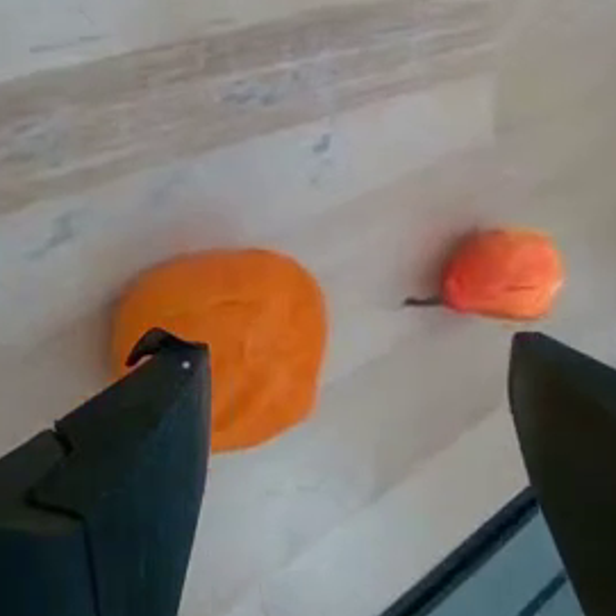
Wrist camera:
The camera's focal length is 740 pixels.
the smaller red-orange fruit seen at (x=503, y=271) width estimate:
2.4 cm
physical length of the smaller red-orange fruit seen at (x=503, y=271):
3.5 cm
